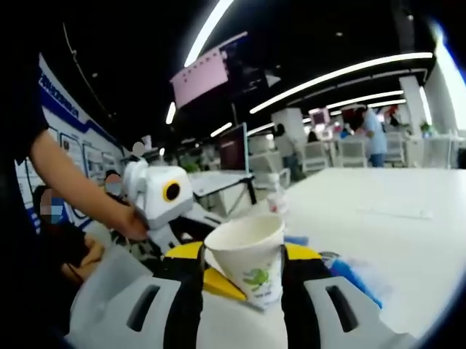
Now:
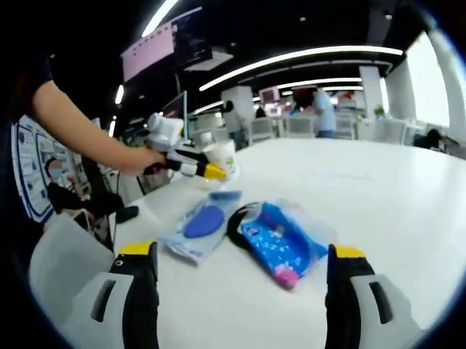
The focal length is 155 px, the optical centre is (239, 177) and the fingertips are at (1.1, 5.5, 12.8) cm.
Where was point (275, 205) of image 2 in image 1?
[346, 263]
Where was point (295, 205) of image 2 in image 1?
[363, 263]
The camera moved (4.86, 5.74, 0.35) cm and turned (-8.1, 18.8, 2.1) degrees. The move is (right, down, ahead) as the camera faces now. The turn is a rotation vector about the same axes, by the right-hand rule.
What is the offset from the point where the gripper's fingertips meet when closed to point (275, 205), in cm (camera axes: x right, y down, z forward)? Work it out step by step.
Same point in image 1: (346, 263)
Lens distortion: too large to triangulate
Estimated depth ≈ 22.5 cm
Right of the camera ≈ 5.4 cm
Down from the camera ≈ 4.3 cm
Offset = (right, down, depth) - fingertips = (5.4, 4.3, 22.5) - (1.1, 5.5, 12.8) = (4.3, -1.2, 9.7) cm
Between the fingers? no
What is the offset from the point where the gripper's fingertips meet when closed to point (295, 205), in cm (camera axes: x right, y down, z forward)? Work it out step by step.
Same point in image 1: (363, 263)
Lens distortion: too large to triangulate
Estimated depth ≈ 21.6 cm
Right of the camera ≈ 8.2 cm
Down from the camera ≈ 4.2 cm
Offset = (right, down, depth) - fingertips = (8.2, 4.2, 21.6) - (1.1, 5.5, 12.8) = (7.1, -1.3, 8.8) cm
Between the fingers? no
